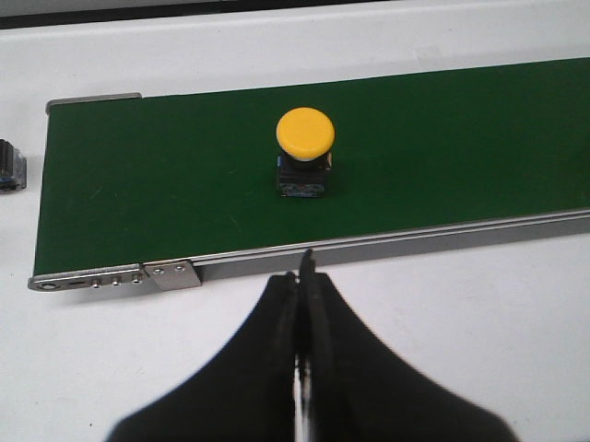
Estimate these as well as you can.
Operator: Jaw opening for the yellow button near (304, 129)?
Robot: 3.7cm
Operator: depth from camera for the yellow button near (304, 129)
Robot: 29.3cm
